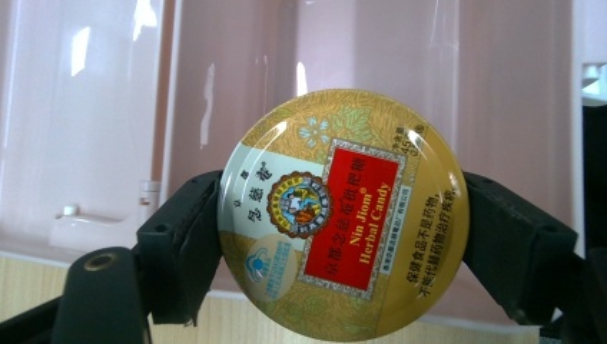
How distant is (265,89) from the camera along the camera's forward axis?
264 mm

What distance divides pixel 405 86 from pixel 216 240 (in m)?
0.206

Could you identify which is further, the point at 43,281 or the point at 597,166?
the point at 43,281

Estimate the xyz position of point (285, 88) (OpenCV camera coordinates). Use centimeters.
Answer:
(-1.5, -7.1, 26.1)

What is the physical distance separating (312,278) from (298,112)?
0.146 feet

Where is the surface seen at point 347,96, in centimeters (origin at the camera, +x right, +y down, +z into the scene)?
(1.1, -2.0, 8.2)

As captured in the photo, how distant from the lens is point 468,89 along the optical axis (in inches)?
9.17

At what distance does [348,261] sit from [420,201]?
0.080 feet

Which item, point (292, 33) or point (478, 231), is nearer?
point (478, 231)

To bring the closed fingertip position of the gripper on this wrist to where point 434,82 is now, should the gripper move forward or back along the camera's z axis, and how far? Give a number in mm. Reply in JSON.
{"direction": "forward", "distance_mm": 126}

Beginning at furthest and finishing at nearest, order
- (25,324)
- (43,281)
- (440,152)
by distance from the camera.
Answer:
(43,281)
(440,152)
(25,324)

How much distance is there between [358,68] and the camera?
251 millimetres

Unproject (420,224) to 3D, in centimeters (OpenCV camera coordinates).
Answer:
(3.0, 1.3, 8.0)

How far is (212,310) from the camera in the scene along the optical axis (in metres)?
0.263

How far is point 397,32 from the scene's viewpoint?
245mm

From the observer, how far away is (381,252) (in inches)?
3.19

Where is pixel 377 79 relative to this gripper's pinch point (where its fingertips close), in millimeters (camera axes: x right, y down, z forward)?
(49, -81, 134)

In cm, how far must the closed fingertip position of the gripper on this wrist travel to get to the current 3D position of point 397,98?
16.0

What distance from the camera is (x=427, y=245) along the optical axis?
0.263 feet

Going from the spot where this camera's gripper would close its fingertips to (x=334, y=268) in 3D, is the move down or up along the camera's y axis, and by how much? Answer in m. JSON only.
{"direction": "down", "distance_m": 0.018}

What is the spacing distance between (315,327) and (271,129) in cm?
5.5

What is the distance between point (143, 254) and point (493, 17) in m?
0.271

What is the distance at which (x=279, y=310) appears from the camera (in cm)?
8.5

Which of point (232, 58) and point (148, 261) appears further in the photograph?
point (232, 58)

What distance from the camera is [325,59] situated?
256mm

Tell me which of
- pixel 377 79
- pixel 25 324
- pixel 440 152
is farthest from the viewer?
pixel 377 79

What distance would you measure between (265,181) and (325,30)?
21.2cm
